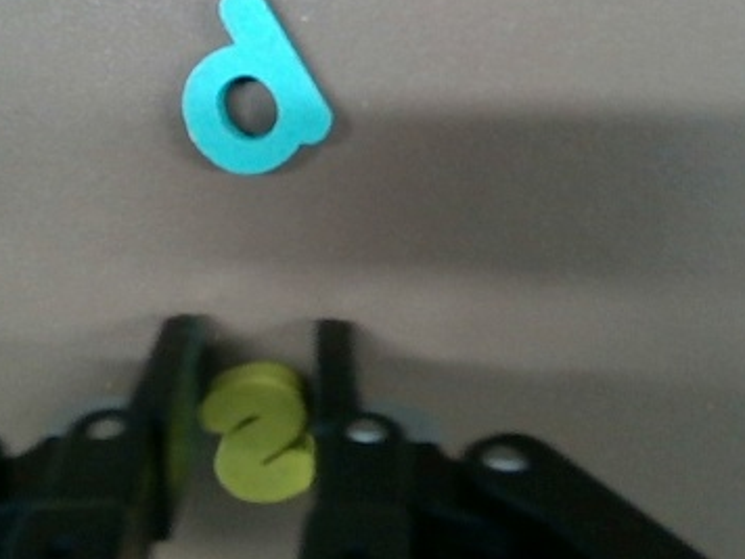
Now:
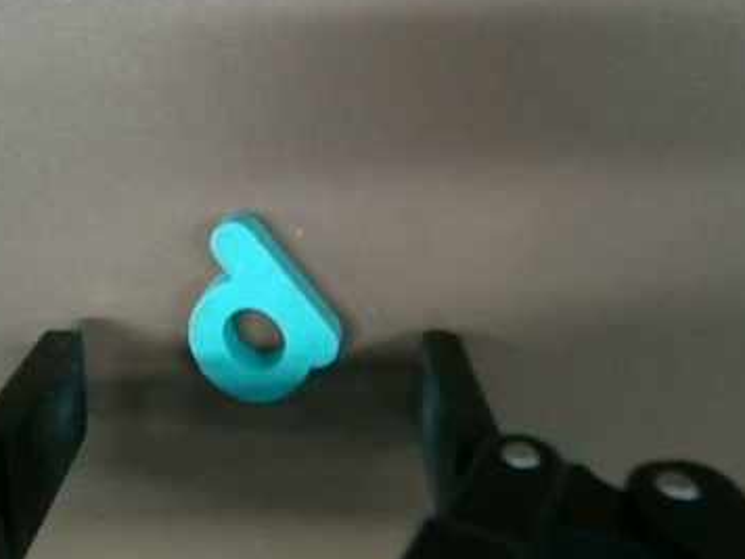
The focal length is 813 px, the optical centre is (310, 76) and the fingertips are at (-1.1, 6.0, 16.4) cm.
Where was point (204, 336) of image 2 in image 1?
[199, 98]
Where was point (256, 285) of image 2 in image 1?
[258, 52]
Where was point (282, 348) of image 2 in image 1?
[272, 127]
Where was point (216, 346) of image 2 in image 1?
[210, 114]
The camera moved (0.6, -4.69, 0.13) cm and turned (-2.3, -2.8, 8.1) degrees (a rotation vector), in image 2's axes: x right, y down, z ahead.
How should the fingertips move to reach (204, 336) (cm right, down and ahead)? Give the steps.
In image 1: (199, 98)
Lens distortion: small
Corrected for the turn = (199, 98) rotated by (2.3, 2.8, -8.1) degrees = (241, 78)
Disparity in y = 78 − 336 = -258 px
Pixels from centre = 78 − 76 = 2 px
Depth = (focal length × move down − pixels from centre × move ahead) / disparity = (813 × (-4.69) − 2 × 0.13) / (-258) = (-3812.97 − 0.26) / (-258) = -3813.23 / (-258) = 14.8 cm
Right of the camera = (x − centre x) × depth / focal length = (204 − 310) × 14.8 / 813 = -1.9 cm
Down from the camera = (y − centre y) × depth / focal length = (336 − 76) × 14.8 / 813 = 4.7 cm
Offset = (right, down, depth) − fingertips = (-1.9, 4.7, 14.8) − (-1.1, 6.0, 16.4) = (-0.8, -1.3, -1.6) cm
Between the fingers? maybe
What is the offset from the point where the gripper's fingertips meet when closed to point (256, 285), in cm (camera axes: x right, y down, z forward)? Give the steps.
In image 1: (258, 52)
Lens distortion: small
Corrected for the turn = (258, 52) rotated by (2.3, 2.8, -8.1) degrees = (292, 24)
Disparity in y = 24 − 285 = -261 px
Pixels from centre = 24 − 76 = -52 px
Depth = (focal length × move down − pixels from centre × move ahead) / disparity = (813 × (-4.69) − (-52) × 0.13) / (-261) = (-3812.97 − (-6.76)) / (-261) = -3806.21 / (-261) = 14.6 cm
Right of the camera = (x − centre x) × depth / focal length = (256 − 310) × 14.6 / 813 = -1.0 cm
Down from the camera = (y − centre y) × depth / focal length = (285 − 76) × 14.6 / 813 = 3.8 cm
Offset = (right, down, depth) − fingertips = (-1.0, 3.8, 14.6) − (-1.1, 6.0, 16.4) = (0.1, -2.2, -1.8) cm
Between the fingers? no
